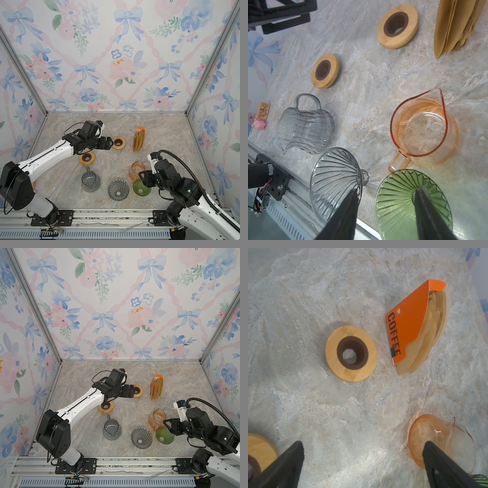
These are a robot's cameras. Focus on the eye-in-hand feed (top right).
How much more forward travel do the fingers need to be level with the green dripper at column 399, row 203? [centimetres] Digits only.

6.5

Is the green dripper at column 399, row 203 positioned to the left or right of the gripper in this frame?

right

